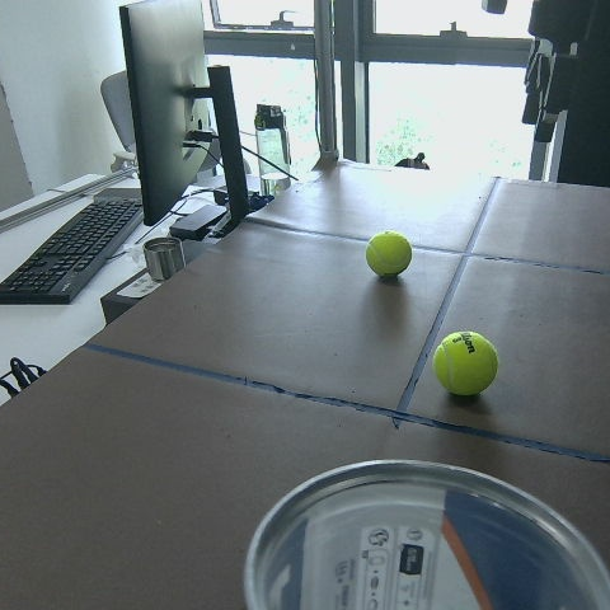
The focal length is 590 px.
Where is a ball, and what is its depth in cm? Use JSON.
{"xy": [465, 359], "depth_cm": 60.2}
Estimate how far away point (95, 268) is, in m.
1.084
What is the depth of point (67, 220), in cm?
131.0
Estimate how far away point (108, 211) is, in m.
1.303
